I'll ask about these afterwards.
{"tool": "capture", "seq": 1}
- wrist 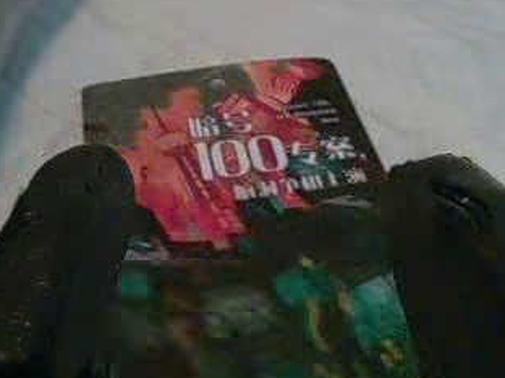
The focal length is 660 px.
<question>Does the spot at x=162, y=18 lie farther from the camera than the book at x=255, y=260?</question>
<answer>Yes.</answer>
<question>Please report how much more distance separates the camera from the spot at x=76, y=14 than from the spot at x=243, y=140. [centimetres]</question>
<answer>9.7 cm.</answer>
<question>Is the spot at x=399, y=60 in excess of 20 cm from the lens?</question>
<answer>Yes.</answer>
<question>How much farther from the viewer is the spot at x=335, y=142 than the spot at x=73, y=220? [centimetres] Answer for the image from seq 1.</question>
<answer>26.2 cm.</answer>
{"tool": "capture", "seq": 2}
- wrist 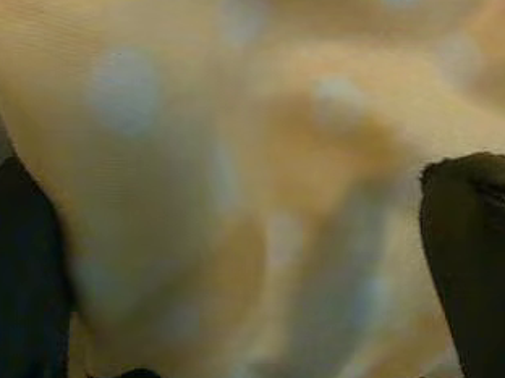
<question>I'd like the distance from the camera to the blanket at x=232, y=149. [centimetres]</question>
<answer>9.6 cm.</answer>
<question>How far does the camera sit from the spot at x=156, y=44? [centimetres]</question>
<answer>7.6 cm.</answer>
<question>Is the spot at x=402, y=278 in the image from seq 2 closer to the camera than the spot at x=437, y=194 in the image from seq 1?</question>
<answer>No.</answer>
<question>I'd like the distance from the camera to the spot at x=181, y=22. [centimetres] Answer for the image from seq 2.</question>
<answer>8.0 cm.</answer>
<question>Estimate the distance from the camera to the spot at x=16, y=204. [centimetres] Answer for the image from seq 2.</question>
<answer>7.4 cm.</answer>
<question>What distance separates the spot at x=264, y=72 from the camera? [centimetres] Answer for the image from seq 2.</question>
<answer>9.5 cm.</answer>
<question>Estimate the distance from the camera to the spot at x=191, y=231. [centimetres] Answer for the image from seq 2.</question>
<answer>9.4 cm.</answer>
